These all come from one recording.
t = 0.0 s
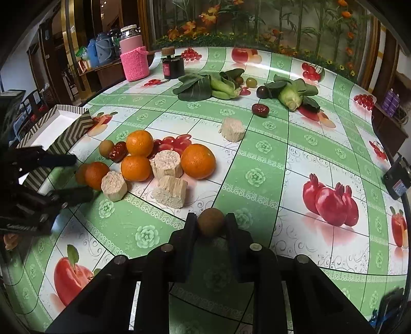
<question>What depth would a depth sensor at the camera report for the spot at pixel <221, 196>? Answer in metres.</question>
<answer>0.143 meters</answer>
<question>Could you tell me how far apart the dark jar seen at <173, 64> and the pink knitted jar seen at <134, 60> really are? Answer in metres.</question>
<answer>0.130 meters</answer>
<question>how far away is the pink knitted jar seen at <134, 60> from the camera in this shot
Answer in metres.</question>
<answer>0.317 meters</answer>
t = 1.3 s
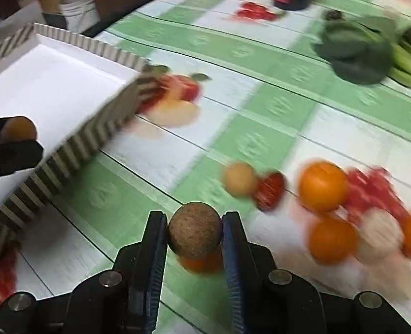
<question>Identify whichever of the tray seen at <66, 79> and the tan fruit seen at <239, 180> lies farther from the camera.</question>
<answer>the tray</answer>
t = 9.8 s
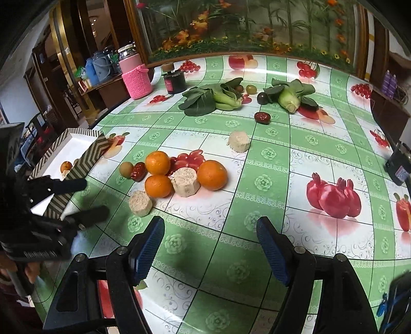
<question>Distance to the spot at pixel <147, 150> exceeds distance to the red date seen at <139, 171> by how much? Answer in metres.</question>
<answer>0.045 meters</answer>
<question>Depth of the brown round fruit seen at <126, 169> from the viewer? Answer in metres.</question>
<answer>0.198 meters</answer>
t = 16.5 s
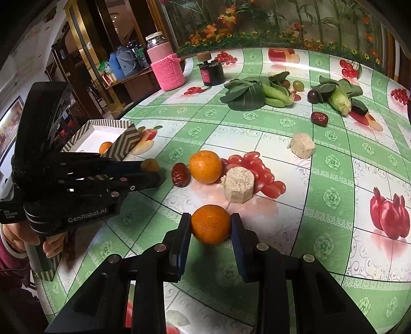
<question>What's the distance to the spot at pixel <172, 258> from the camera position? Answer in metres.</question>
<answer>0.069 meters</answer>
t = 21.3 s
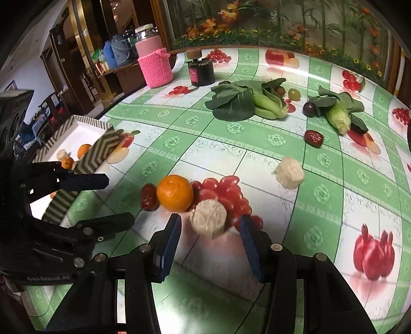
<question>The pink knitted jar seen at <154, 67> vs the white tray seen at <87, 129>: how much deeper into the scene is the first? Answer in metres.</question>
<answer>0.045 meters</answer>
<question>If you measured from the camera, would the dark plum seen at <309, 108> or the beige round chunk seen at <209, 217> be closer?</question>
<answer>the beige round chunk</answer>
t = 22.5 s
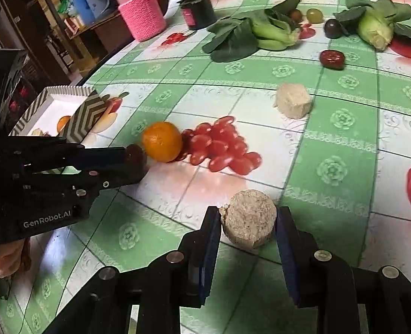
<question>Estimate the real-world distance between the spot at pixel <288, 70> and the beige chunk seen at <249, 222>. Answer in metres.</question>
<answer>0.172 meters</answer>
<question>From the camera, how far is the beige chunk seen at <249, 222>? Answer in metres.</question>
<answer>0.110 meters</answer>
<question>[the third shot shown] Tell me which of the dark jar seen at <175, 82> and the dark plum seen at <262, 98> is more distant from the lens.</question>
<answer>the dark jar</answer>
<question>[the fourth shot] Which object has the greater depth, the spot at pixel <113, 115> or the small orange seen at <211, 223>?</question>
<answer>the spot at pixel <113, 115></answer>
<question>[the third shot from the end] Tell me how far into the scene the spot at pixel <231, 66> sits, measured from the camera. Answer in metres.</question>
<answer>0.398 meters</answer>
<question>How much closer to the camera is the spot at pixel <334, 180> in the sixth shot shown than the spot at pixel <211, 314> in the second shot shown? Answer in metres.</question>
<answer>0.028 meters</answer>
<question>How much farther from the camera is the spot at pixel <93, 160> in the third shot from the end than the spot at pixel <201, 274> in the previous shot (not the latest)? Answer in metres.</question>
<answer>0.035 meters</answer>
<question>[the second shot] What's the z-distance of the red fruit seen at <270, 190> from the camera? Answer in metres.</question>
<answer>0.187 meters</answer>
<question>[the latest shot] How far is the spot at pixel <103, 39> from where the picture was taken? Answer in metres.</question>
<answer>1.407 meters</answer>
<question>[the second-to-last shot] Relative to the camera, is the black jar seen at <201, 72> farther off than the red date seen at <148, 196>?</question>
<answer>yes</answer>
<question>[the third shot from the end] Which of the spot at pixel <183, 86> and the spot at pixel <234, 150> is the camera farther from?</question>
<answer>the spot at pixel <183, 86></answer>
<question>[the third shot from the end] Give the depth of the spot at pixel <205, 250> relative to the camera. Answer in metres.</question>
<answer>0.123 meters</answer>
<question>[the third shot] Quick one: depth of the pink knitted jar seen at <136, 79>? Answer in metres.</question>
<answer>0.368 meters</answer>
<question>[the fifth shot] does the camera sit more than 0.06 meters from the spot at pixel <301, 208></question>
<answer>yes</answer>
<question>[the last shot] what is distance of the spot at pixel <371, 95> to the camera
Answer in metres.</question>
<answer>0.155 meters</answer>
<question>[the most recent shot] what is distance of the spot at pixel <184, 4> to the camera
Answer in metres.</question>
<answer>0.326 meters</answer>
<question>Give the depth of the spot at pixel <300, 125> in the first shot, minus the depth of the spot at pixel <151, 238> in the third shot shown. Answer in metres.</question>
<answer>0.131 meters</answer>
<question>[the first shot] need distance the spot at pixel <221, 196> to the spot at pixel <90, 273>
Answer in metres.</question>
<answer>0.145 meters</answer>
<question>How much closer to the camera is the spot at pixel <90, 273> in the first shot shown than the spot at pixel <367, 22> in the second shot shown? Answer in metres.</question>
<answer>0.177 meters</answer>
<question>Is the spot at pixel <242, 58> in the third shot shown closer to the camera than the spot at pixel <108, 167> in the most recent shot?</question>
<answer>no</answer>
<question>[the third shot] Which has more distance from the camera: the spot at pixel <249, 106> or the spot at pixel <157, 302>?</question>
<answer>the spot at pixel <249, 106></answer>
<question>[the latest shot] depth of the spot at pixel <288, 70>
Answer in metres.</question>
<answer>0.208 meters</answer>
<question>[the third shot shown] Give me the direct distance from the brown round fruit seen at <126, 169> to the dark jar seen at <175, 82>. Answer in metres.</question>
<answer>0.290 meters</answer>
